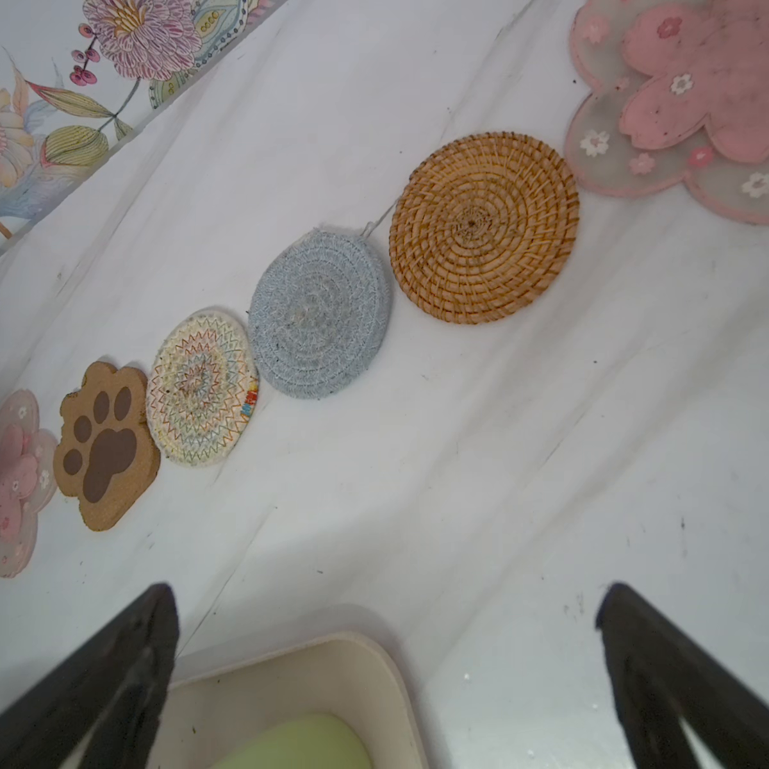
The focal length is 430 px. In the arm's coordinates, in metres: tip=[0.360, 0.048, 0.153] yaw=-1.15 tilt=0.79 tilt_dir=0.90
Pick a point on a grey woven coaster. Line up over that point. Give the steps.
Grey woven coaster: at (320, 305)
Going straight down, the gripper lands at: (494, 526)
Gap right in the picture ≈ -0.104 m
Gap up in the picture ≈ 0.123 m
Picture right, in the arm's axes = (cos(yaw), sin(yaw)) = (cos(-1.15), sin(-1.15)) = (0.408, -0.913)
Picture up, in the arm's axes = (-sin(yaw), cos(yaw)) = (0.913, 0.408)
Move = gap right * picture right + gap up * picture up = -0.104 * (0.408, -0.913) + 0.123 * (0.913, 0.408) = (0.070, 0.145) m
Goal = tip + move = (0.360, 0.048) + (0.070, 0.145) = (0.430, 0.193) m
Length of the move = sqrt(0.070^2 + 0.145^2) = 0.161 m
Lined up before the move (within 0.02 m)? 0.161 >= 0.02, so no
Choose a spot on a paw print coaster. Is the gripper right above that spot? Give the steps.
Paw print coaster: at (107, 457)
Going straight down, the gripper lands at: (494, 526)
Gap right in the picture ≈ -0.300 m
Gap up in the picture ≈ 0.034 m
Picture right, in the arm's axes = (cos(yaw), sin(yaw)) = (cos(-1.15), sin(-1.15)) = (0.408, -0.913)
Picture up, in the arm's axes = (-sin(yaw), cos(yaw)) = (0.913, 0.408)
Move = gap right * picture right + gap up * picture up = -0.300 * (0.408, -0.913) + 0.034 * (0.913, 0.408) = (-0.091, 0.288) m
Goal = tip + move = (0.360, 0.048) + (-0.091, 0.288) = (0.269, 0.336) m
Length of the move = sqrt((-0.091)^2 + 0.288^2) = 0.302 m
Lined up (within 0.02 m)? 0.302 >= 0.02, so no
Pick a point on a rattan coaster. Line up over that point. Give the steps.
Rattan coaster: at (487, 209)
Going straight down, the gripper lands at: (494, 526)
Gap right in the picture ≈ 0.006 m
Gap up in the picture ≈ 0.161 m
Picture right, in the arm's axes = (cos(yaw), sin(yaw)) = (cos(-1.15), sin(-1.15)) = (0.408, -0.913)
Picture up, in the arm's axes = (-sin(yaw), cos(yaw)) = (0.913, 0.408)
Move = gap right * picture right + gap up * picture up = 0.006 * (0.408, -0.913) + 0.161 * (0.913, 0.408) = (0.149, 0.060) m
Goal = tip + move = (0.360, 0.048) + (0.149, 0.060) = (0.509, 0.108) m
Length of the move = sqrt(0.149^2 + 0.060^2) = 0.161 m
Lined up before the move (within 0.02 m)? 0.161 >= 0.02, so no
